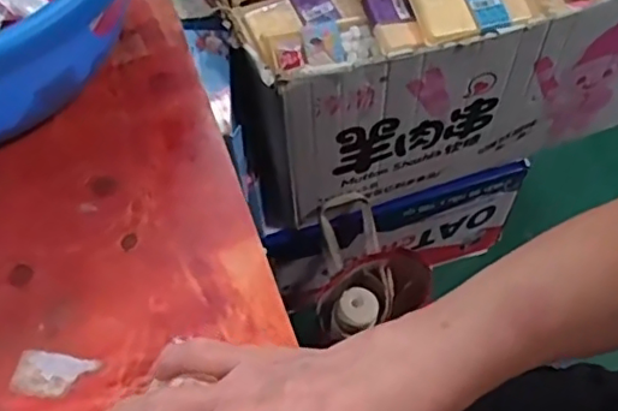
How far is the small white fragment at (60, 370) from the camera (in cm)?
37.1
